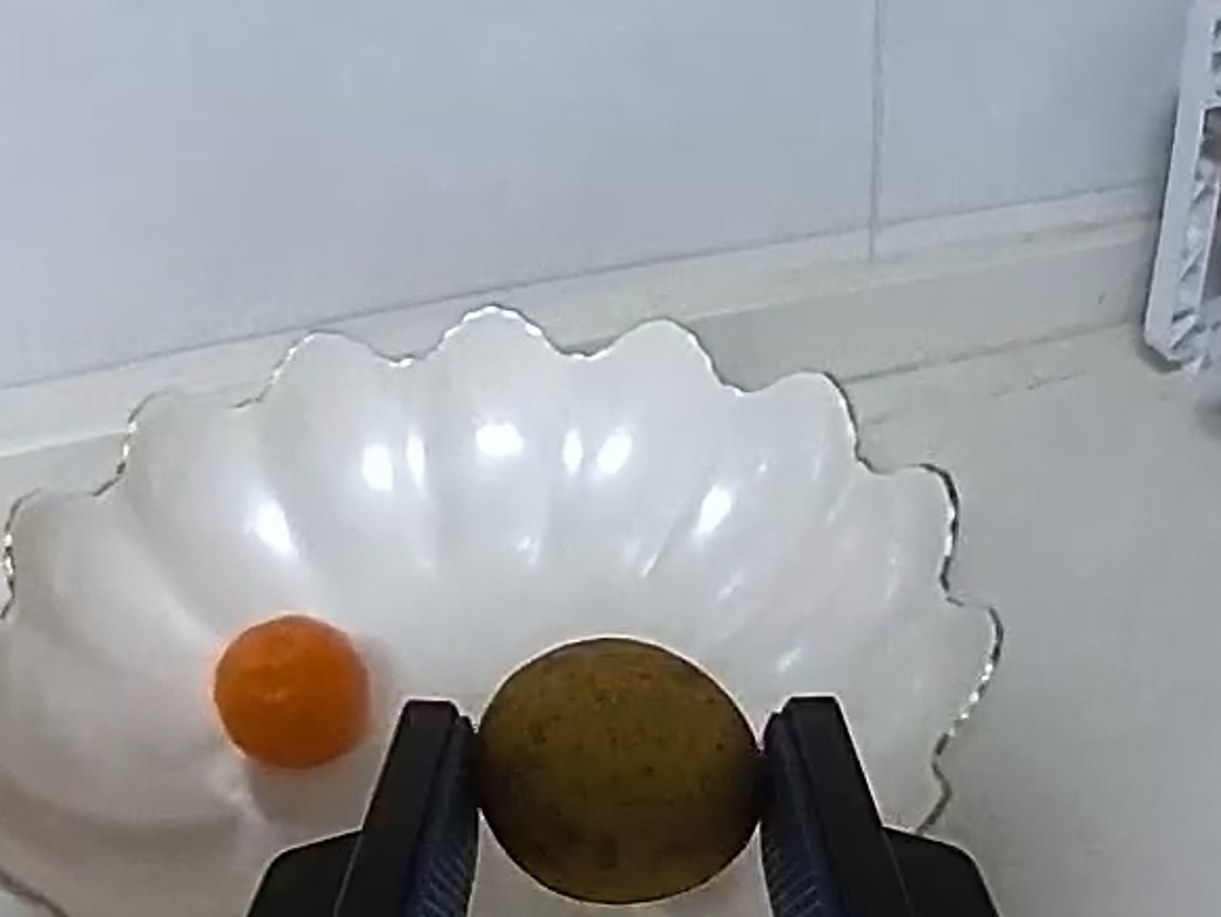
> In a list sorted by decreasing x-coordinate, would an object exactly at the image centre come before or after the orange fruit near (288, 683)?
Before
> Answer false or true: the green fruit near (615, 758) is to the left of the orange fruit near (288, 683).
False
> Towing the green fruit near (615, 758) and the orange fruit near (288, 683) away from the lens together, is the green fruit near (615, 758) the trailing one?
Yes
> With one ping from a sonar on the camera, would it pick up the echo off the orange fruit near (288, 683) after the one off the green fruit near (615, 758)?
Yes
